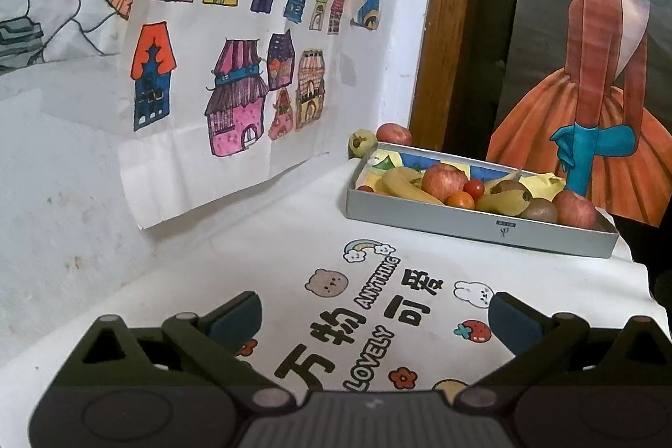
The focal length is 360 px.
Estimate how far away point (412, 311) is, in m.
0.276
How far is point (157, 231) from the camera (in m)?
0.258
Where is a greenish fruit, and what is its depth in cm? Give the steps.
Position in the image: (360, 141)
Edge pixels: (348, 154), (372, 132)
Apparent size = √((372 − 348)² + (154 − 132)²) = 33 px
Real size ≈ 5.8 cm
Depth = focal length × real size ÷ apparent size = 360 × 5.8 ÷ 33 = 63.3 cm
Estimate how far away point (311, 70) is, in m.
0.422
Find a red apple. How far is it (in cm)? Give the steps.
Position in the image: (395, 134)
Edge pixels: (376, 131), (411, 136)
Apparent size = √((411 − 376)² + (136 − 131)²) = 35 px
Real size ≈ 6.8 cm
Depth = focal length × real size ÷ apparent size = 360 × 6.8 ÷ 35 = 69.9 cm
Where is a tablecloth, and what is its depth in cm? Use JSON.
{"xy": [372, 317], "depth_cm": 26.1}
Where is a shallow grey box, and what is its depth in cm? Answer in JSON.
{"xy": [477, 224], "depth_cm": 38.8}
